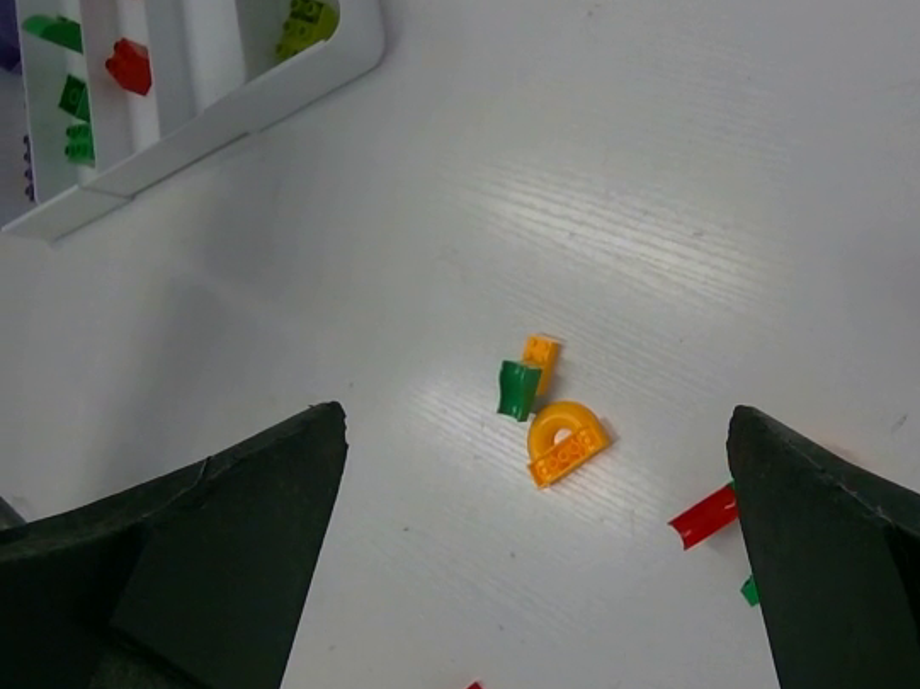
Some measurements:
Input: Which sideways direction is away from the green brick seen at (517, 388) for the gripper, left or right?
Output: right
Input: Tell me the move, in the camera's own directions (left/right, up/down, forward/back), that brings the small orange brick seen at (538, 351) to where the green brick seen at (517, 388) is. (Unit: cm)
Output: 1.1 cm left / 2.0 cm down / 1.2 cm back
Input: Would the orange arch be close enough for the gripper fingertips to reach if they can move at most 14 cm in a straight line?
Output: no
